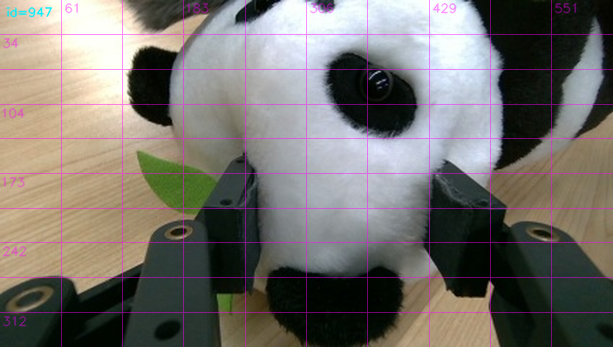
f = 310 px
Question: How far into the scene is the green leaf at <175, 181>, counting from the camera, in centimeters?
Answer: about 13 cm

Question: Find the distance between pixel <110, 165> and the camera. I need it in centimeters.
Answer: about 16 cm

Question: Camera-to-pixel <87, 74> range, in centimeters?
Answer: about 20 cm

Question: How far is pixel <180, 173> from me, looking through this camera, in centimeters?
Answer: about 13 cm

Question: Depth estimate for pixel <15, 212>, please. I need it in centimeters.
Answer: about 14 cm

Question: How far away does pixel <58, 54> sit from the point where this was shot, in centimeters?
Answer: about 20 cm

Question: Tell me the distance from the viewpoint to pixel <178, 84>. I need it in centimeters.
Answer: about 12 cm

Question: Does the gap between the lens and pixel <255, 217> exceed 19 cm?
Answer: no

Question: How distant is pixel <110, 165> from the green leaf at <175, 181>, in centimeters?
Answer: about 5 cm

